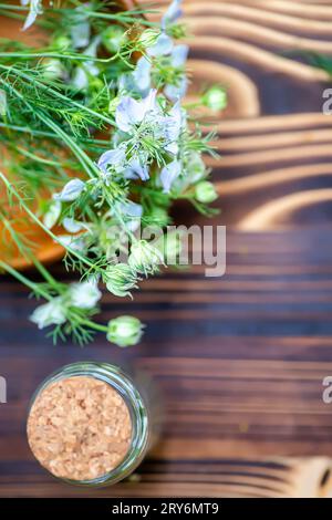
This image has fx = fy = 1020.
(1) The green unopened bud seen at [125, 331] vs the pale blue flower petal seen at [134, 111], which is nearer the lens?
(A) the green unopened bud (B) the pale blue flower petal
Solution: (B)
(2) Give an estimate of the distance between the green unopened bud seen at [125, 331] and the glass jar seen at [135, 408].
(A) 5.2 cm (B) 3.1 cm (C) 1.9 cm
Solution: (B)
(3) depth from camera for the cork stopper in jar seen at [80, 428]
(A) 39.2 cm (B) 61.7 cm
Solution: (A)
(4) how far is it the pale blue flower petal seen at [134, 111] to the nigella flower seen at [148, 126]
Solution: 0.7 cm
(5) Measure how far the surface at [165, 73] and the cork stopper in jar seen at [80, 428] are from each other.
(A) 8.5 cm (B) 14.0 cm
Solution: (B)
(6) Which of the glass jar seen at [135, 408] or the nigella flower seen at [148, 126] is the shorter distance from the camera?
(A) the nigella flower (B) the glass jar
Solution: (A)
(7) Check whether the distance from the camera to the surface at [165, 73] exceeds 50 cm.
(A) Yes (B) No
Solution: (B)
